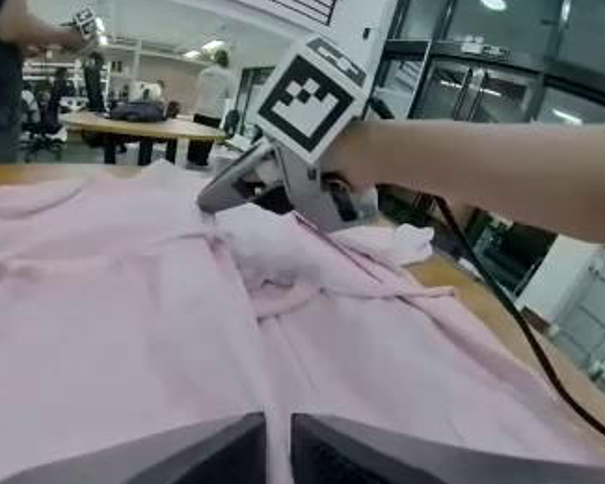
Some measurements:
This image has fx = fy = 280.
[request] Checking: how far is point (309, 358) from my camera right now?
a: 0.21 m b: 0.10 m
[reply] a
[request] What's the depth to point (404, 162)?
a: 0.10 m b: 0.05 m c: 0.21 m
[reply] c
[request] Find the depth of point (399, 430).
a: 0.28 m b: 0.17 m c: 0.49 m
[reply] b
[request] So is point (484, 401) further from the camera than 0.098 m, would you say?
a: No b: Yes
[reply] b
